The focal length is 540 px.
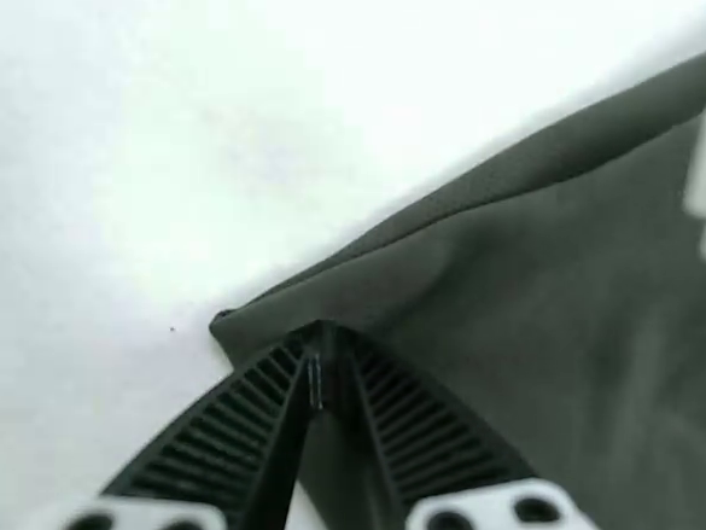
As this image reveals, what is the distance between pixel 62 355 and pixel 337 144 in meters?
0.083

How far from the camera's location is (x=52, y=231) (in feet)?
0.421

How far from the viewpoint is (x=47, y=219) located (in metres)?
0.128

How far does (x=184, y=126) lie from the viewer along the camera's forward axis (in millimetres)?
124

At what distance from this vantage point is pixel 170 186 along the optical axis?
12.6 centimetres

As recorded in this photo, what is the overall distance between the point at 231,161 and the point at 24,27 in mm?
55

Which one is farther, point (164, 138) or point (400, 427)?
point (164, 138)

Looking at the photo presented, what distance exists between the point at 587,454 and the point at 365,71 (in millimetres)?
109

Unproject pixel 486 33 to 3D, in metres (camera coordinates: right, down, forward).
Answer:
(0.029, -0.051, 0.119)

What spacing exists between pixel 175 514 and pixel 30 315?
8.0cm

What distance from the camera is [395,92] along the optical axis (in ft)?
0.399

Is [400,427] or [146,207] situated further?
[146,207]

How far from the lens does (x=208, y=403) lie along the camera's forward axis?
0.327 feet

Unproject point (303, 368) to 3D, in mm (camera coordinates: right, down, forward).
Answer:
(-10, 21, 112)

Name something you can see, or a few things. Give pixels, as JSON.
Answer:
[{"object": "dark shirt", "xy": [556, 335]}]

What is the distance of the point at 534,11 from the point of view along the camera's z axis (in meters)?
0.118

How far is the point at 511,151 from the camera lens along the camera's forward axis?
4.85 inches

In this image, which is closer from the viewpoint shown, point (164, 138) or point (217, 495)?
point (217, 495)
